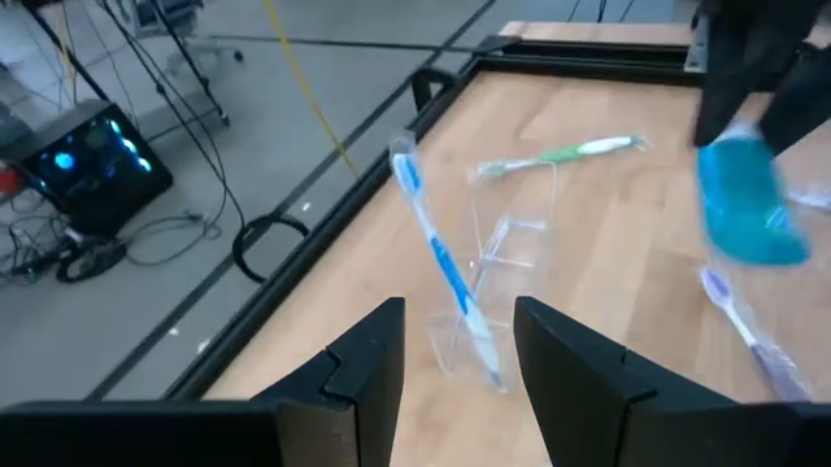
Prompt: What's the sideways correction so the jaws line up with the green toothbrush located at 558,155?
Response: right by 14.9 centimetres

Prompt: How much farther forward along the tool axis is the blue toothbrush located at 442,265 than the fingertips?
Response: 17.9 centimetres

Prompt: Approach-axis distance from fingertips to the green toothbrush located at 558,155, please.
Response: 38.8 centimetres

